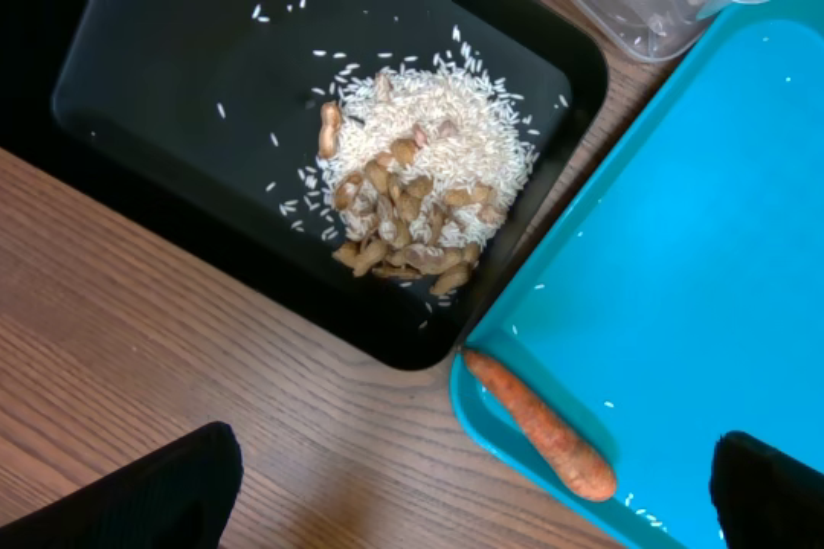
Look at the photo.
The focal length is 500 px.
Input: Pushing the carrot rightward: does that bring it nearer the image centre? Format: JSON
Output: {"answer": "no"}
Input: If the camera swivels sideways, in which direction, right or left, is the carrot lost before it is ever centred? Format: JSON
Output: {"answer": "left"}
